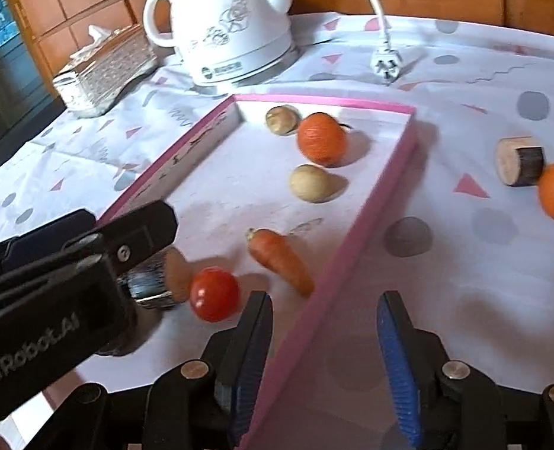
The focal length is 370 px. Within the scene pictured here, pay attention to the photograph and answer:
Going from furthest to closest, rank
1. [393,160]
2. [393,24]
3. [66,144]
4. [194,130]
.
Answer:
[66,144]
[393,24]
[194,130]
[393,160]

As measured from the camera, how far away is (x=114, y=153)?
415 millimetres

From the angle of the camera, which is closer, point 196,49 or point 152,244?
point 152,244

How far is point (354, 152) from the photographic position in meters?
0.272

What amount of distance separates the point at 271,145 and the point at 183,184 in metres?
0.084

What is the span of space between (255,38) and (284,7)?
59 mm

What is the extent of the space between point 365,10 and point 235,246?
0.388m

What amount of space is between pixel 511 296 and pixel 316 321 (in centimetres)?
10.6

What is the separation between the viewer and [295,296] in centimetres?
20.2

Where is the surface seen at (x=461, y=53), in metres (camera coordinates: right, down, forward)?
(0.208, -0.197, 0.347)

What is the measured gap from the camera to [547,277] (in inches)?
6.40

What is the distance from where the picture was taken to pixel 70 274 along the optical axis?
7.5 cm

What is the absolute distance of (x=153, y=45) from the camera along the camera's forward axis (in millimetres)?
628

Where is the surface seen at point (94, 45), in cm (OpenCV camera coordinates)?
(-32.6, -29.8, 51.7)

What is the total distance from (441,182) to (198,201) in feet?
0.601

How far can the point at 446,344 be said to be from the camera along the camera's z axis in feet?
0.523

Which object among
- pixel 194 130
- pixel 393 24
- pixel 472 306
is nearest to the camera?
pixel 472 306

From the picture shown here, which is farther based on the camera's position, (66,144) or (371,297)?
(66,144)

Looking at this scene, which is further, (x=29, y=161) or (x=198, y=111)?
(x=29, y=161)

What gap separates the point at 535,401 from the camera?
62 millimetres

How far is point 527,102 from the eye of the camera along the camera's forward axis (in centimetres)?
24.6

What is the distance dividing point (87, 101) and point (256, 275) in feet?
1.623

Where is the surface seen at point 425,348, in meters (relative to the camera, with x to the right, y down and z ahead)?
(0.038, 0.033, 0.085)
